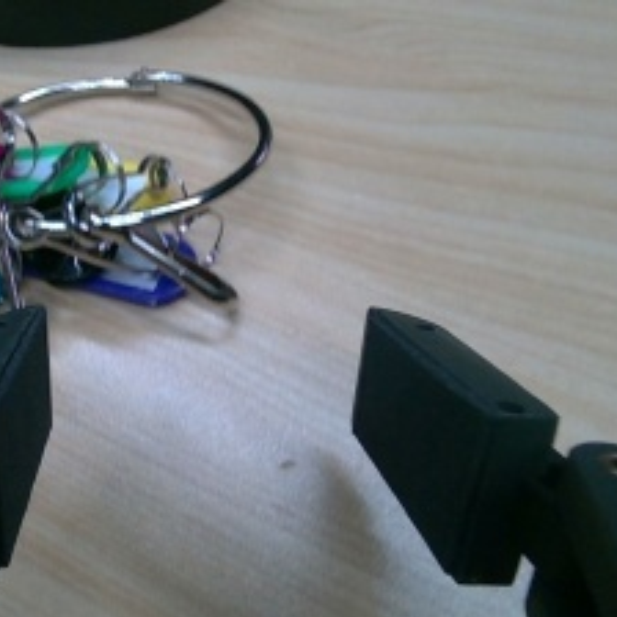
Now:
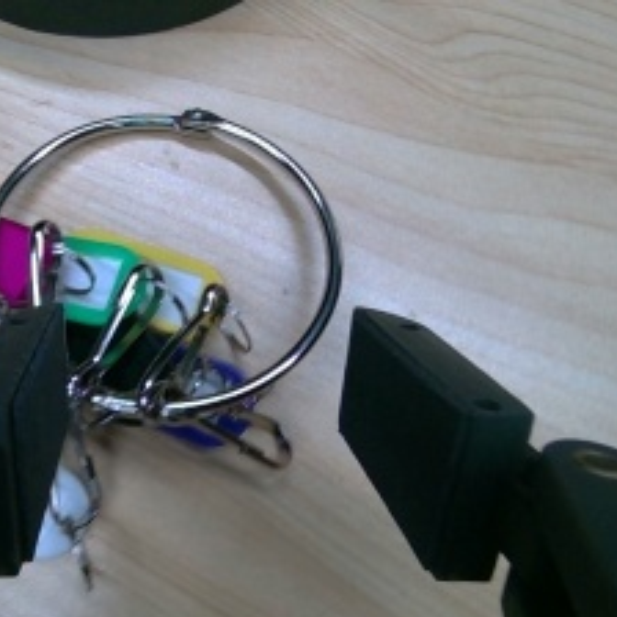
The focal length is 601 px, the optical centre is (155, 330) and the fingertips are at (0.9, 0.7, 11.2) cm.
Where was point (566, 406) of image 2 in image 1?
[533, 258]
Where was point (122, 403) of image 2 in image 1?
[53, 225]
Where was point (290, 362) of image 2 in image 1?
[222, 183]
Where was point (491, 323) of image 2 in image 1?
[436, 199]
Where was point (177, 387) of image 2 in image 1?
[106, 206]
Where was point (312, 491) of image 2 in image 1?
[266, 343]
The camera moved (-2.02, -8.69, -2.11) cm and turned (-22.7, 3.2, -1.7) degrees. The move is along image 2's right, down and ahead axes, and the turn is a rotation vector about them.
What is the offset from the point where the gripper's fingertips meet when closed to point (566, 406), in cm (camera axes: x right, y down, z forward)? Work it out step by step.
Same point in image 1: (533, 258)
Lens distortion: small
Without the rotation = (533, 258) rotated by (22.7, -3.2, 1.7) degrees = (539, 10)
Parallax in y = 10 - 406 = -396 px
Pixels from centre = 10 - 330 = -320 px
Depth = (focal length * move down - pixels from centre * move ahead) / parallax = (601 * (-8.69) - (-320) * (-2.11)) / (-396) = (-5222.69 - 675.2) / (-396) = -5897.89 / (-396) = 14.9 cm
Right of the camera = (x - centre x) * depth / focal length = (566 - 155) * 14.9 / 601 = 10.2 cm
Down from the camera = (y - centre y) * depth / focal length = (406 - 330) * 14.9 / 601 = 1.9 cm
Offset = (right, down, depth) - fingertips = (10.2, 1.9, 14.9) - (0.9, 0.7, 11.2) = (9.3, 1.2, 3.7) cm
Between the fingers? no
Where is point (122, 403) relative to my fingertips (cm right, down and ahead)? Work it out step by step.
Same point in image 1: (53, 225)
Lens distortion: small
Without the rotation = (53, 225) rotated by (22.7, -3.2, 1.7) degrees = (5, -62)
Parallax in y = -62 - 403 = -465 px
Pixels from centre = -62 - 330 = -392 px
Depth = (focal length * move down - pixels from centre * move ahead) / parallax = (601 * (-8.69) - (-392) * (-2.11)) / (-465) = (-5222.69 - 827.12) / (-465) = -6049.81 / (-465) = 13.0 cm
Right of the camera = (x - centre x) * depth / focal length = (122 - 155) * 13.0 / 601 = -0.7 cm
Down from the camera = (y - centre y) * depth / focal length = (403 - 330) * 13.0 / 601 = 1.6 cm
Offset = (right, down, depth) - fingertips = (-0.7, 1.6, 13.0) - (0.9, 0.7, 11.2) = (-1.6, 0.9, 1.8) cm
Between the fingers? maybe
